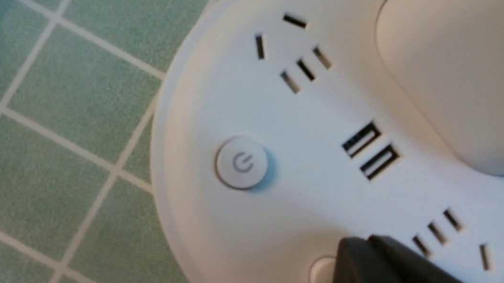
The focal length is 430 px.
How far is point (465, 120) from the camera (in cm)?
11.0
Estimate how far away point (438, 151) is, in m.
0.122
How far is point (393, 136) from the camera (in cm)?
12.2
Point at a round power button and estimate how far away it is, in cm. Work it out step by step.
Location: (243, 155)
Endpoints: (218, 151), (264, 175)
Span in pixels = sqrt((264 - 218)**2 + (175 - 151)**2) = 52 px
Physical span ~ 1.4 cm
Depth = focal length * physical span / span in pixels = 430 * 1.4 / 52 = 11.6 cm
